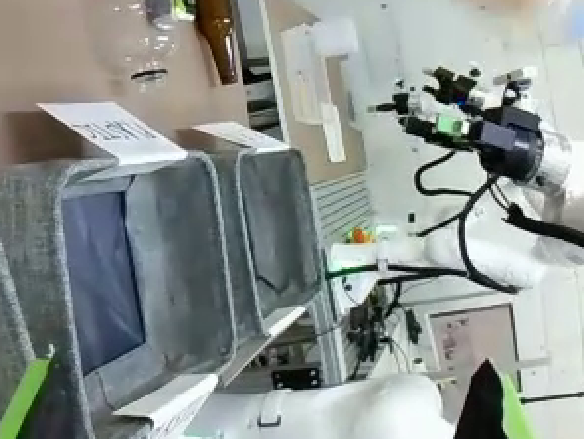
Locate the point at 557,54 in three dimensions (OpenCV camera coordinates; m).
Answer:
(1.349, -0.819, 3.397)

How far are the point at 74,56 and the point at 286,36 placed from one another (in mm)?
1498

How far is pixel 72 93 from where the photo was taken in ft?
2.226

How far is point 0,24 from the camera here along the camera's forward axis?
1.885 feet

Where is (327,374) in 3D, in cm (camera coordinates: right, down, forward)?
(11.5, 48.2, 219.9)

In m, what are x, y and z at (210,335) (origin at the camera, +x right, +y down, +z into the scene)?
(-0.084, 0.122, 0.745)

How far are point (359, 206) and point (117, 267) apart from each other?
81.89 inches

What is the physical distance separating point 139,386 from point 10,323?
0.269 metres

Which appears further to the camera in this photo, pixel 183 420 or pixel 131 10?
pixel 131 10

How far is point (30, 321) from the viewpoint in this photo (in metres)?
0.475

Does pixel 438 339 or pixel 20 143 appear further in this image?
pixel 438 339

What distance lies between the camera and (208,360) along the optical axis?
0.720m

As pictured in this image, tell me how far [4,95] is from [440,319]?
103.67 inches

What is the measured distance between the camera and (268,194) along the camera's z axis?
106.7cm

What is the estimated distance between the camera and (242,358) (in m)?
0.763

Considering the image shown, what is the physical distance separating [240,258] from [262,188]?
280 mm

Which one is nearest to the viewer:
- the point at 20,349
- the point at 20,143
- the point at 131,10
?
the point at 20,349

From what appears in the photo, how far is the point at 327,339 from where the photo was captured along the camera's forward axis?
7.161ft

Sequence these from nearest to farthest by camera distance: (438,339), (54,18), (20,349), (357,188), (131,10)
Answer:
(20,349)
(54,18)
(131,10)
(357,188)
(438,339)

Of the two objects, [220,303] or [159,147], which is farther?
[220,303]

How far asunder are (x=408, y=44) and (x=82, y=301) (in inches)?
128.04

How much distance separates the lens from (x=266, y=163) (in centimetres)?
105.9

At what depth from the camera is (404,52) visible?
11.950ft
